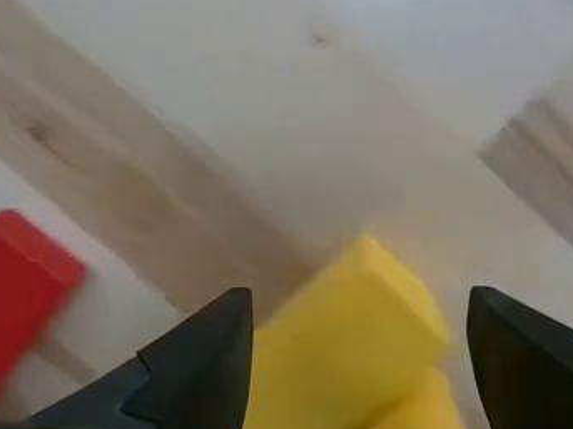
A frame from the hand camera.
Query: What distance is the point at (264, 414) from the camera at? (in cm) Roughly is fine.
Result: Approximately 13 cm
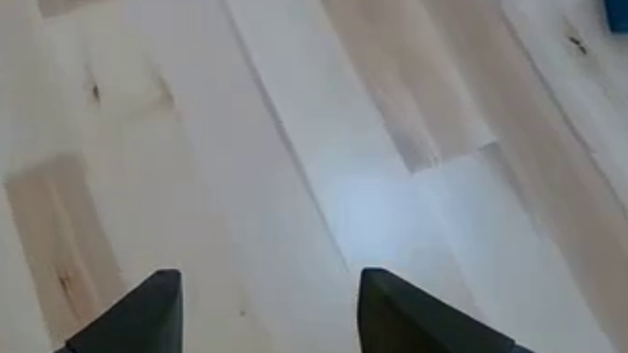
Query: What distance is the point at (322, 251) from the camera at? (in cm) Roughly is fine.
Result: Approximately 27 cm
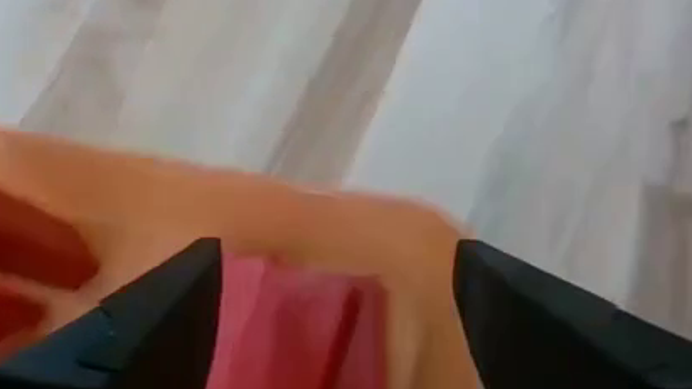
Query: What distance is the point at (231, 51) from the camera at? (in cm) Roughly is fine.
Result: Approximately 21 cm
